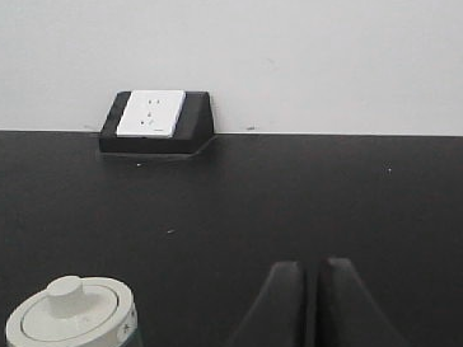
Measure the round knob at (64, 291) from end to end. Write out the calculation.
Real size ≈ 2.6 cm
Endpoints: (61, 277), (70, 315)
Size in the image = sqrt((70 - 61)^2 + (315 - 277)^2) = 39 px
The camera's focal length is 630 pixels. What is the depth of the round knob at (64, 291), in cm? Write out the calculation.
Distance from the camera = focal length * real size / size in the image = 630 * 2.6 / 39 = 42.0 cm
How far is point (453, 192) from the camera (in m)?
0.74
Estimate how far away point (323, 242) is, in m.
0.65
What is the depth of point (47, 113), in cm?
102.2
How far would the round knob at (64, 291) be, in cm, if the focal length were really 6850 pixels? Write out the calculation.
Distance from the camera = focal length * real size / size in the image = 6850 * 2.6 / 39 = 456.7 cm
